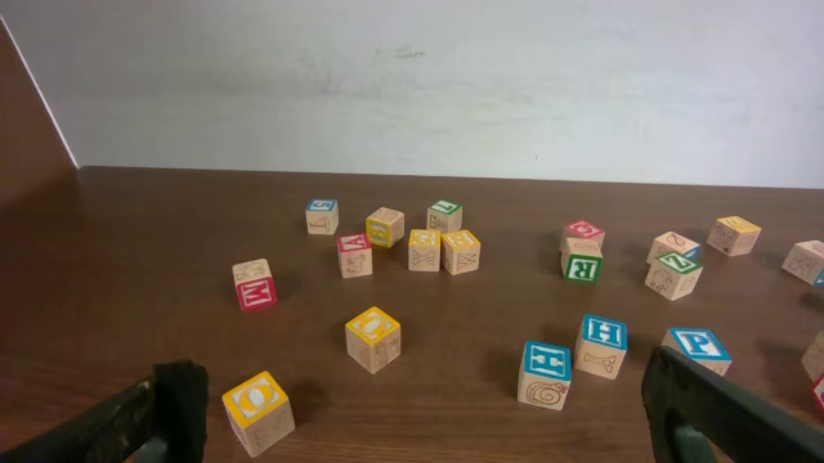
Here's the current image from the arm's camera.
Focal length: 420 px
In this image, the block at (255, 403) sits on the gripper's left.
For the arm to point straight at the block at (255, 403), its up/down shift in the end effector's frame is 12.9cm down.
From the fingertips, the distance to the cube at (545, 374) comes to 20.3cm.
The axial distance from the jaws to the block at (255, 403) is 10.7cm.
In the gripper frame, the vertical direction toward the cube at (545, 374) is down.
